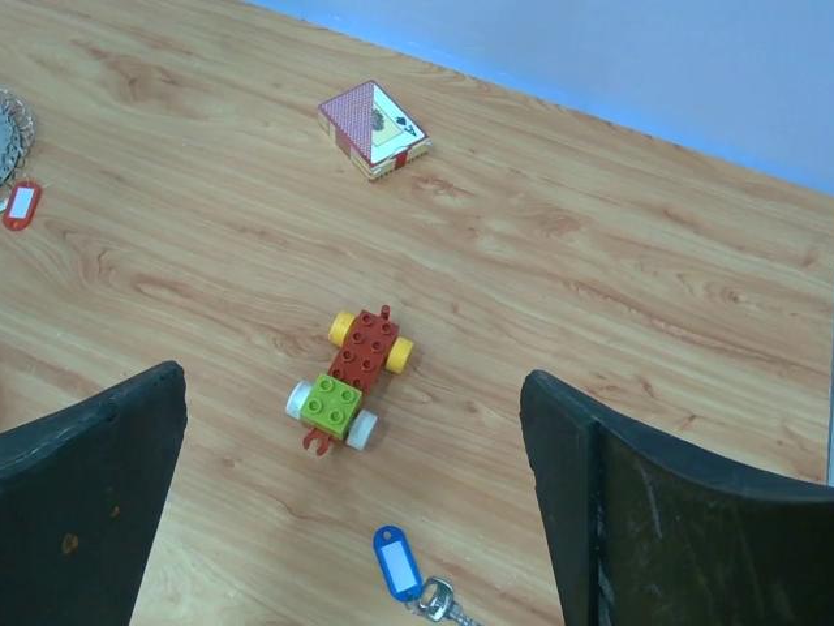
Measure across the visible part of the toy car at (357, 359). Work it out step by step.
True size ≈ 11.3 cm
Opposite edges: (317, 440), (385, 305)
Size in pixels = √((385 - 317)² + (440 - 305)²) = 151 px
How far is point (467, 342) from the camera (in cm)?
44.8
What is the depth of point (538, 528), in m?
0.39
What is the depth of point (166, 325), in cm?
44.2
